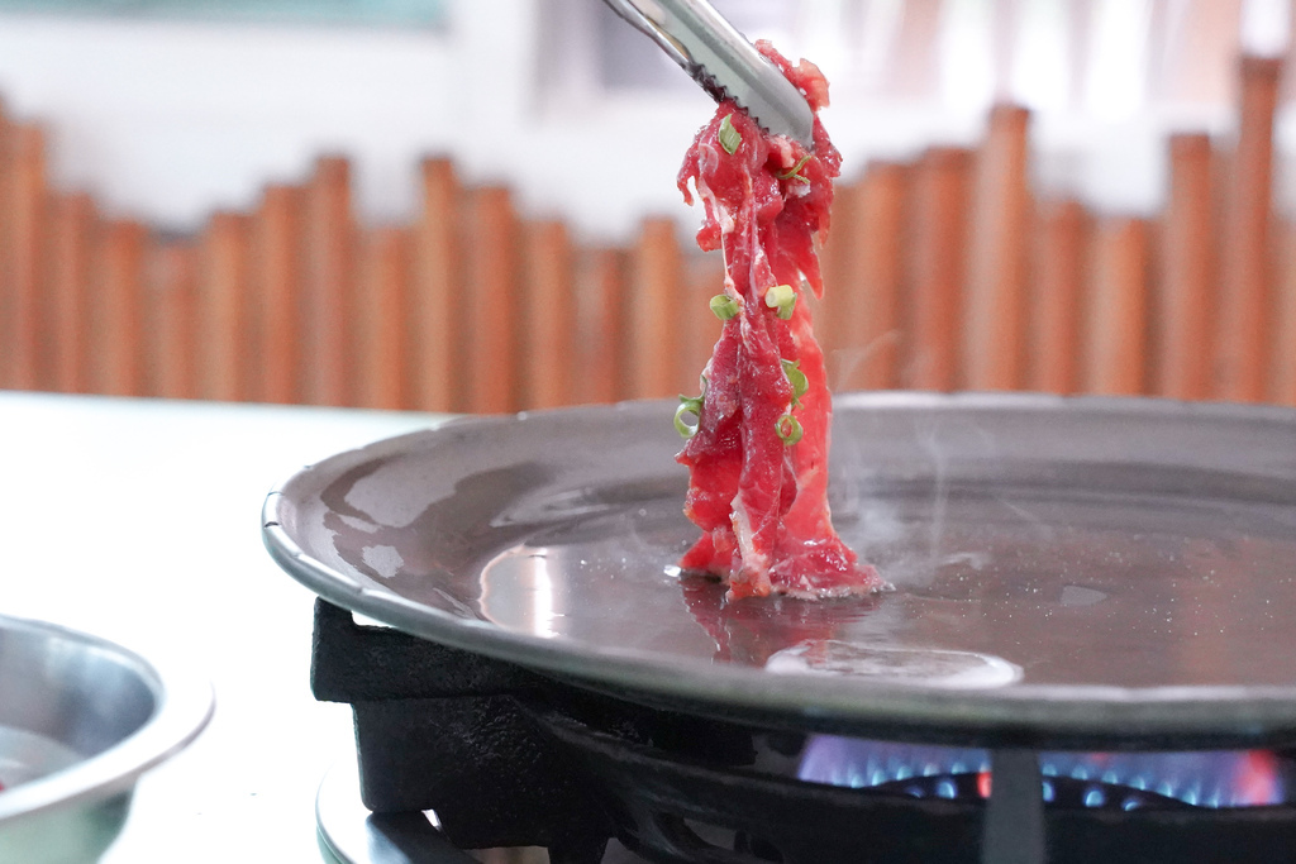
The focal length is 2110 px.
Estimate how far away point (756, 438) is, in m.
0.673
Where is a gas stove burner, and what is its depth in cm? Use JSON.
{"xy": [1054, 769], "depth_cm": 51.8}
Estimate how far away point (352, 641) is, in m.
0.560
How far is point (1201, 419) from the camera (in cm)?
81.7
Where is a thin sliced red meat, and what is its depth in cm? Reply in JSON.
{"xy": [753, 354], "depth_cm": 67.2}
